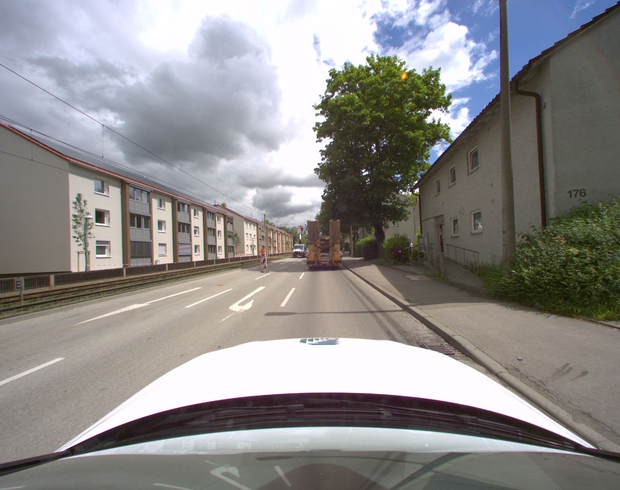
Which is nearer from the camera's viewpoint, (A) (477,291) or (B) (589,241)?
(B) (589,241)

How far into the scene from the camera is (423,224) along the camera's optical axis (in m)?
18.8

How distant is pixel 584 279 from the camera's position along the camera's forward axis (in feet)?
14.3

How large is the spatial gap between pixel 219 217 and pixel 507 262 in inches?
1665

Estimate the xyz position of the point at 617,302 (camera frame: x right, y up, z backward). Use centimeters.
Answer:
(534, -99, -401)

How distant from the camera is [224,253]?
1694 inches

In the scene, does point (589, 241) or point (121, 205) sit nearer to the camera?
point (589, 241)

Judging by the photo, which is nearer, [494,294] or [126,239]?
[494,294]

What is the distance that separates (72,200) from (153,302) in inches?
705

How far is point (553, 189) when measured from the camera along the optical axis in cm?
628

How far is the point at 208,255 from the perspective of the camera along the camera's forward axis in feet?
121

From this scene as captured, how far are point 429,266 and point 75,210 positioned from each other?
82.5ft

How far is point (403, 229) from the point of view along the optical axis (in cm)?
4288

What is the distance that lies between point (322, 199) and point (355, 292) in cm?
1447

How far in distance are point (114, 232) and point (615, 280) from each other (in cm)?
2889

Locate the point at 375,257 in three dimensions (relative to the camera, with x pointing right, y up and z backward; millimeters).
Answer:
(6401, -1181, -23132)

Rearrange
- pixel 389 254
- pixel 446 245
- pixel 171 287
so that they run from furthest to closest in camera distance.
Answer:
pixel 389 254
pixel 446 245
pixel 171 287

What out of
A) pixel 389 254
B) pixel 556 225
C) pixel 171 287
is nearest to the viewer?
pixel 556 225

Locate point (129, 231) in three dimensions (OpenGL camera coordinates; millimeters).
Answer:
(-16772, 1192, -22814)

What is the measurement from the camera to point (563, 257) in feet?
15.5

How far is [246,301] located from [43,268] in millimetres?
21097

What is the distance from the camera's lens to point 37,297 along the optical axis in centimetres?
1048

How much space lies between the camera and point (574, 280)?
446cm
